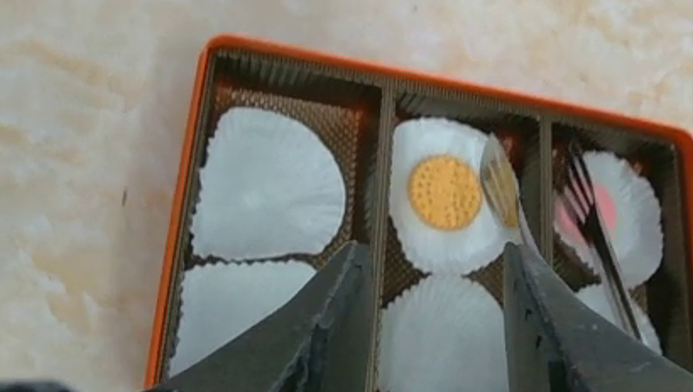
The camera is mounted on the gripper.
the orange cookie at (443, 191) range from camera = 455 mm.
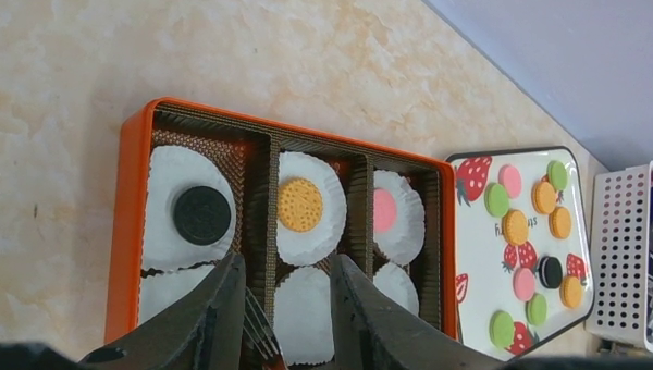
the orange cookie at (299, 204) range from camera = 418 mm.
